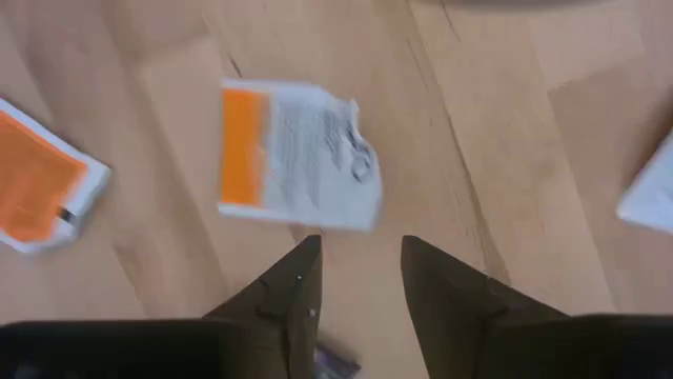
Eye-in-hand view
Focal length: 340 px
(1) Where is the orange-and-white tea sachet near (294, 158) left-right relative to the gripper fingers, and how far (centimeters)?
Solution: 2.9 cm to the left
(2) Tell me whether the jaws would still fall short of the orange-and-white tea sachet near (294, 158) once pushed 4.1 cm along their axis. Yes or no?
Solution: yes
